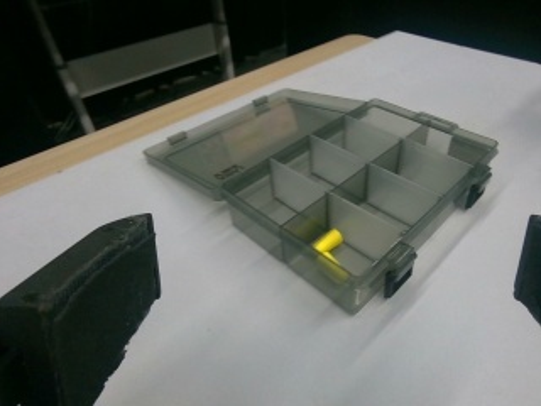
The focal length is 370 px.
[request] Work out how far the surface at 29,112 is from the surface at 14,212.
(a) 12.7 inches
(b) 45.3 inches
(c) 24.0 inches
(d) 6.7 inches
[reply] b
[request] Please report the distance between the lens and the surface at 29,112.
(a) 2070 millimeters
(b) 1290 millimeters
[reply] b
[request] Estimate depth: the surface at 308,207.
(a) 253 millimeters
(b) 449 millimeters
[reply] a
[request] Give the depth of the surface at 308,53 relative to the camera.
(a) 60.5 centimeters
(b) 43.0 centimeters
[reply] a
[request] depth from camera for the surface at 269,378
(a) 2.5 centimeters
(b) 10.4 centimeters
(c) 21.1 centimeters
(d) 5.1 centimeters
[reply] c
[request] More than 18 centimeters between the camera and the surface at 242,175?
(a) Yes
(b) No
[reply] a
